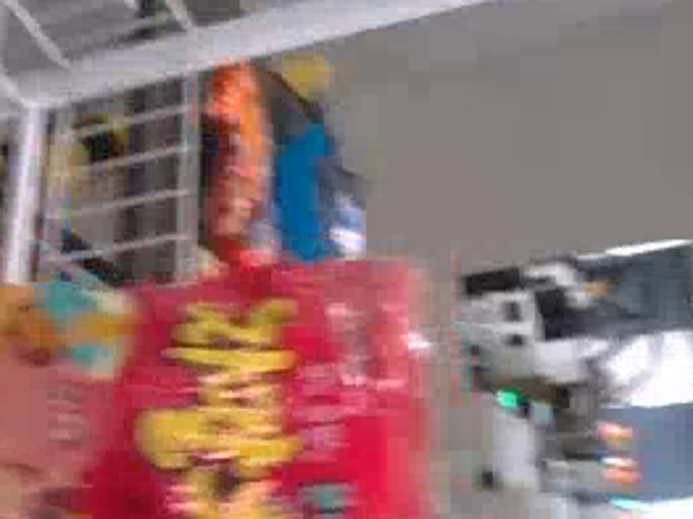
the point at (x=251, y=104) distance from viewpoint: 56.6 in
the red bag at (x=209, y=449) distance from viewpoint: 14.6 in
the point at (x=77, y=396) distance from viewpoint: 14.9 in
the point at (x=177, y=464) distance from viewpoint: 14.4 in
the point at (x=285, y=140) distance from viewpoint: 68.6 in
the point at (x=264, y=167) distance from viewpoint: 56.7 in
